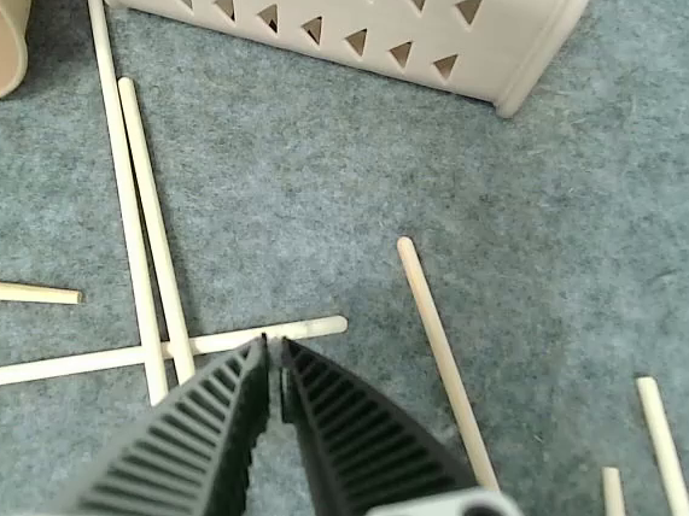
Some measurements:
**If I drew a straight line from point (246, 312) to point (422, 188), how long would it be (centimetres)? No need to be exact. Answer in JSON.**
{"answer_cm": 8}

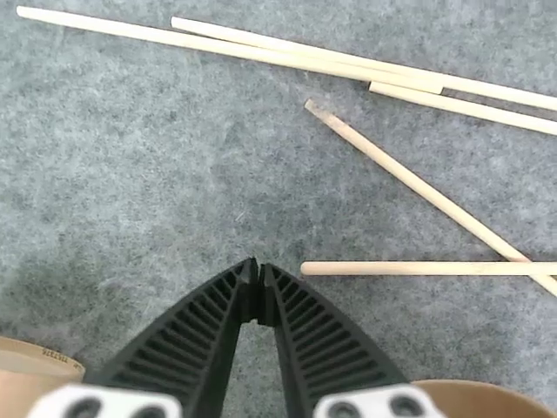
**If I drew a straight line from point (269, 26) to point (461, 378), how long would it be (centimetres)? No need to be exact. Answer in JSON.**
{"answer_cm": 18}

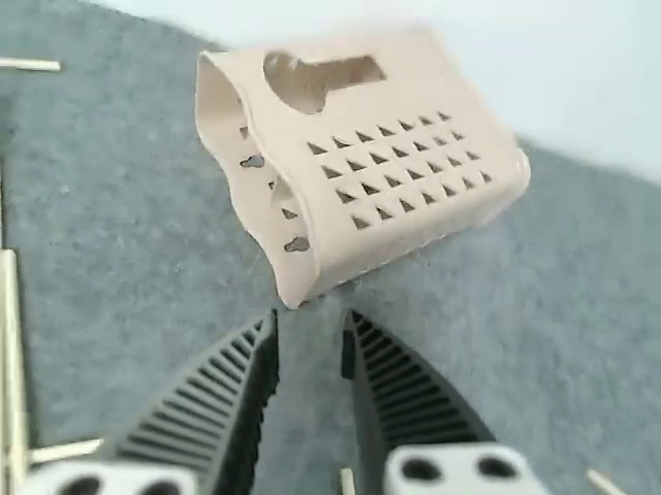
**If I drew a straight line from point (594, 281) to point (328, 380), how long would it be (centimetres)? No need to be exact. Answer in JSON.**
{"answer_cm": 19}

